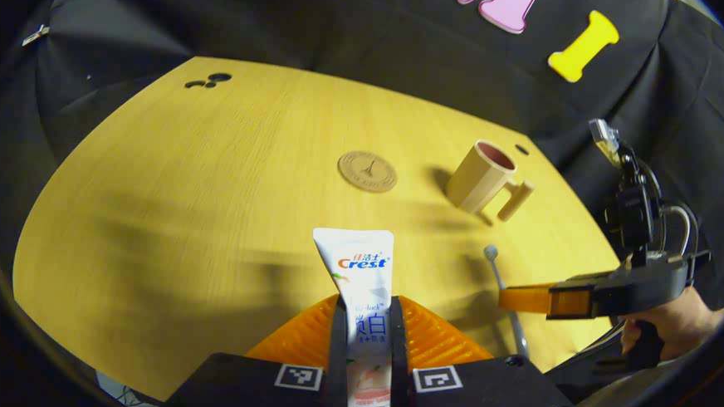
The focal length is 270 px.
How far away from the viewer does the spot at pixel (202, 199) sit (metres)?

0.267 metres

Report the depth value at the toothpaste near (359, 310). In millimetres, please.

122 millimetres

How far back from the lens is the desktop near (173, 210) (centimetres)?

24.3 centimetres

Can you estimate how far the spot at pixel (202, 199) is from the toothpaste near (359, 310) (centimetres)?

24.1 centimetres

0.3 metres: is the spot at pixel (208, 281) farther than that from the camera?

no

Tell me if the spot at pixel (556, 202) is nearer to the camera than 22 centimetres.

no

